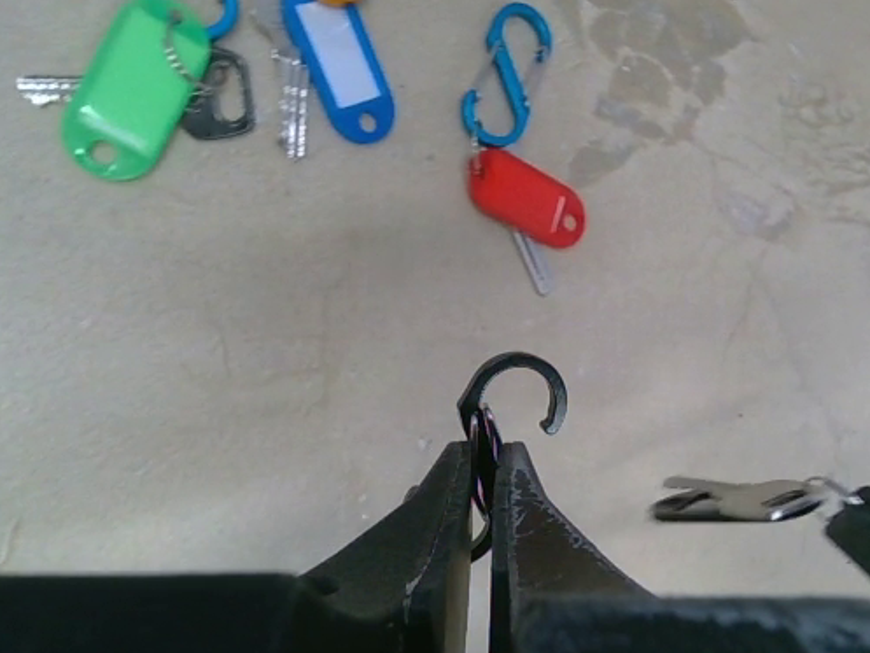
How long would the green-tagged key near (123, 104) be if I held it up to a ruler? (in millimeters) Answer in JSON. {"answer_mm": 50}
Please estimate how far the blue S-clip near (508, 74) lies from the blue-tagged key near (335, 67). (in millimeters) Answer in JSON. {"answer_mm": 57}
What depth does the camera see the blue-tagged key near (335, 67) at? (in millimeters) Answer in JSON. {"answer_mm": 196}
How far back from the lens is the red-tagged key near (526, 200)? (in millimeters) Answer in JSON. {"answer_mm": 228}
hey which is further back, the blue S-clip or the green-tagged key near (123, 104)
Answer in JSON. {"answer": "blue S-clip"}
